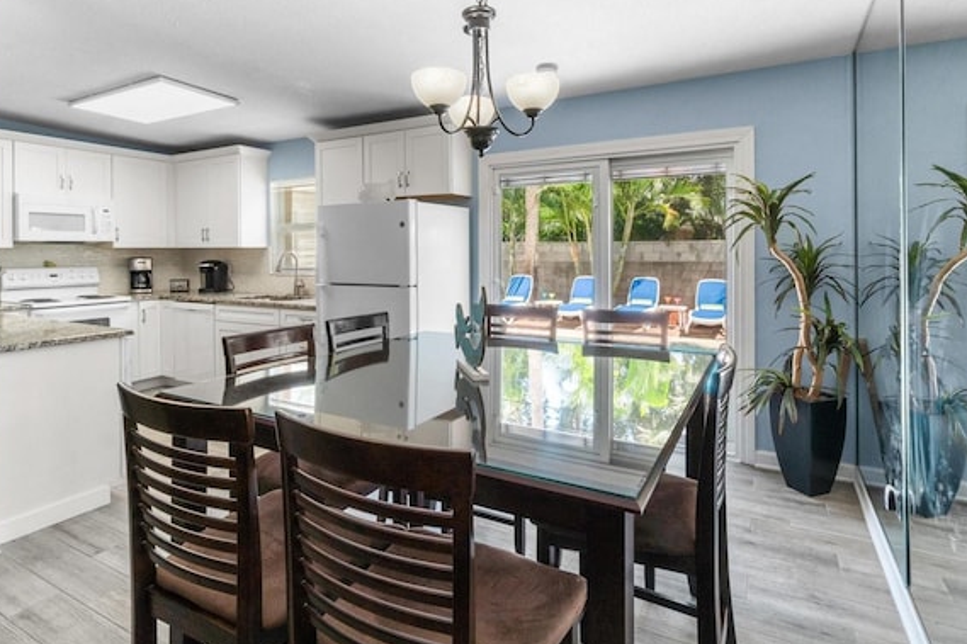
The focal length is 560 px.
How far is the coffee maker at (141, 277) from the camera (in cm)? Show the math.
Edge pixels: (140, 256), (139, 294)
True size ≈ 36.6 cm
Size in the image = √((140 - 139)² + (294 - 256)²) = 38 px
Depth = focal length · true size / size in the image = 560 · 36.6 / 38 = 539.4 cm
